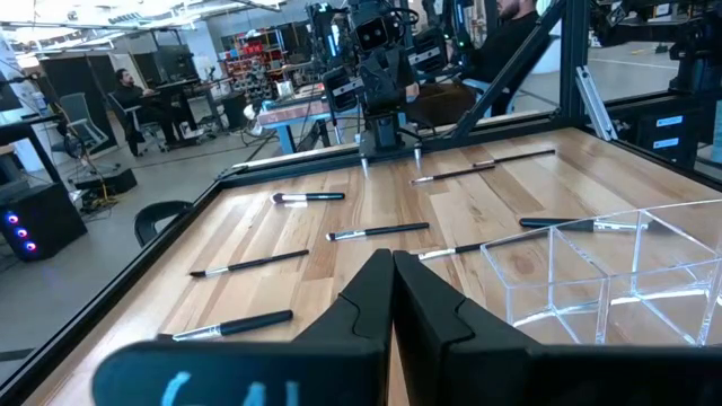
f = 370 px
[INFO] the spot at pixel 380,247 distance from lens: 0.450 metres
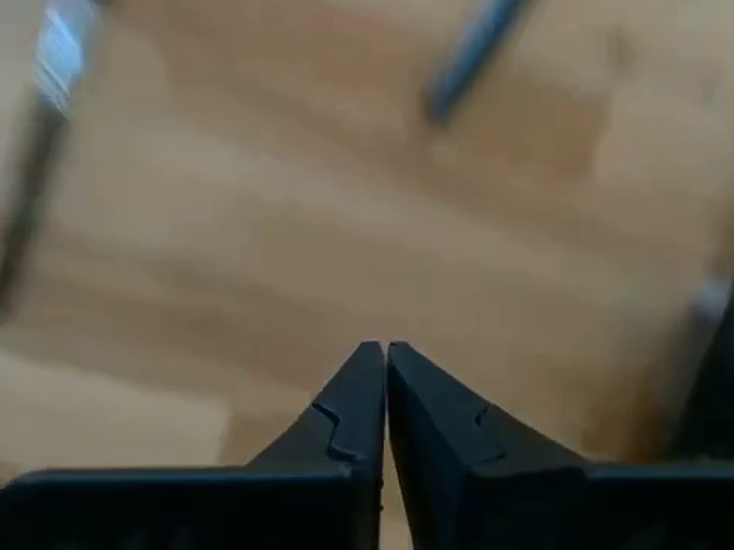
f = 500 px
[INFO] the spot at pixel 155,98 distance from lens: 0.178 metres
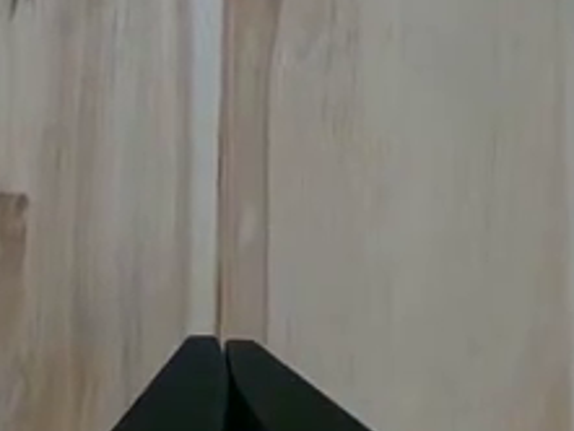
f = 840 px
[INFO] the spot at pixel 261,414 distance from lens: 0.083 metres
